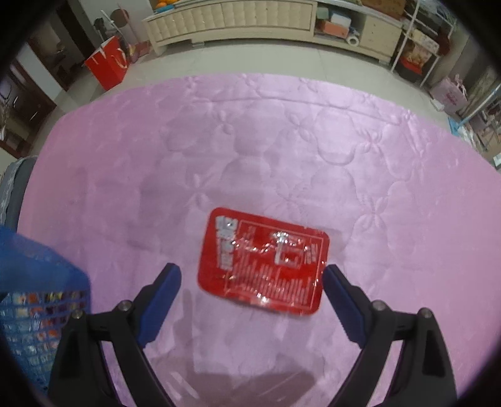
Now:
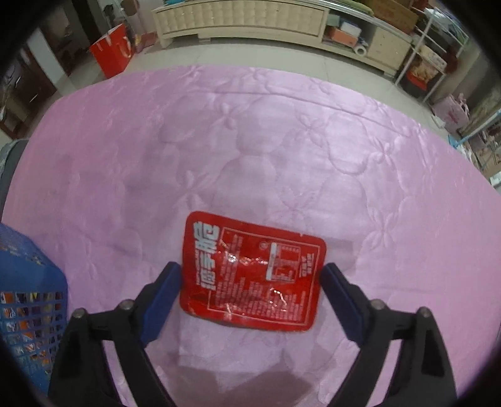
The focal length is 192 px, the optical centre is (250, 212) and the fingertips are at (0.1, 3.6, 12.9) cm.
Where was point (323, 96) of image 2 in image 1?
[312, 94]
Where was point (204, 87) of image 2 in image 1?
[203, 97]
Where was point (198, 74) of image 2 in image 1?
[195, 85]
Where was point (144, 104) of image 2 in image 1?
[150, 117]
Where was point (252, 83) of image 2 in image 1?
[245, 89]
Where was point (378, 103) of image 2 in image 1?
[365, 95]
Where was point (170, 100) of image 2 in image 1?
[173, 111]
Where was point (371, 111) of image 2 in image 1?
[358, 104]
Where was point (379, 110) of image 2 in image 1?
[366, 102]
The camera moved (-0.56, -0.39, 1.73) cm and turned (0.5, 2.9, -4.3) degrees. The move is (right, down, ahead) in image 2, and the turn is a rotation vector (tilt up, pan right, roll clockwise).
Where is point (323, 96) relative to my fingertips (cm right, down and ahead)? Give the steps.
In image 1: (312, 94)
Lens distortion: too large to triangulate
Depth ≈ 13.7 cm
Right of the camera ≈ 6.4 cm
Down from the camera ≈ -10.2 cm
From the fingertips = (right, down, depth) - fingertips = (6.4, -10.2, 13.7) - (0.1, 3.6, 12.9) = (6.3, -13.8, 0.8) cm
If I closed now, would that point be between the fingertips? no
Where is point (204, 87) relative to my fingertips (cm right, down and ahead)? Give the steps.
In image 1: (203, 97)
Lens distortion: too large to triangulate
Depth ≈ 14.1 cm
Right of the camera ≈ -4.1 cm
Down from the camera ≈ -11.2 cm
From the fingertips = (right, down, depth) - fingertips = (-4.1, -11.2, 14.1) - (0.1, 3.6, 12.9) = (-4.2, -14.8, 1.2) cm
If I closed now, would that point be between the fingertips? no
